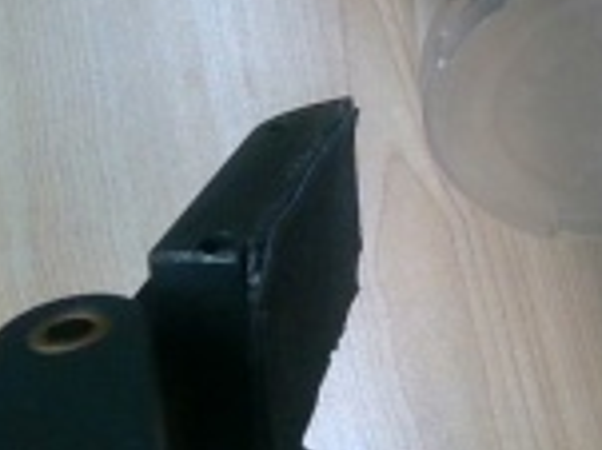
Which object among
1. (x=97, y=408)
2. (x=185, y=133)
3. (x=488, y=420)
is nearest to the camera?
(x=97, y=408)

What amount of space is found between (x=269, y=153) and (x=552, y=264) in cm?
15.6

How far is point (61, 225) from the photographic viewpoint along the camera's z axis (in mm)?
263

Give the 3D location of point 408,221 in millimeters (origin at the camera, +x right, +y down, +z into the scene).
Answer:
(30, -1, 238)

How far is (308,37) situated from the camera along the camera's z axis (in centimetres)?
24.8

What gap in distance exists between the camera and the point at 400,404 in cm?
23.7

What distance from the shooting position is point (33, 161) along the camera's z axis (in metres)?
0.266

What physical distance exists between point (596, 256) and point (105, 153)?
0.139m

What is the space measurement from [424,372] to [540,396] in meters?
0.031

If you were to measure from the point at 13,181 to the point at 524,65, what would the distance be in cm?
20.3

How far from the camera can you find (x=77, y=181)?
10.34 inches

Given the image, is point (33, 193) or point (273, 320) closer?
point (273, 320)

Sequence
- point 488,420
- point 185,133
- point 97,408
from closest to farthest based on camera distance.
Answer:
point 97,408 → point 488,420 → point 185,133

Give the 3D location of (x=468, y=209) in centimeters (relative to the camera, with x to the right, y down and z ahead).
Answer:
(4.6, -0.4, 23.5)

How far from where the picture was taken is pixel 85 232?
0.857ft

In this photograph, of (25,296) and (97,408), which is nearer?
(97,408)

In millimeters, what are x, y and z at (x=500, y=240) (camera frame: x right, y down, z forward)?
(54, 5, 232)

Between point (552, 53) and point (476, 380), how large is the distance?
15.5cm

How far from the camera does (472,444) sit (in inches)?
9.11

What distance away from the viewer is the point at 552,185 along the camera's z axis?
10.4 centimetres

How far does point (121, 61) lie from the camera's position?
0.859ft

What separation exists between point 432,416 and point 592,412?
4.2 centimetres

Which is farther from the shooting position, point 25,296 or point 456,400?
point 25,296
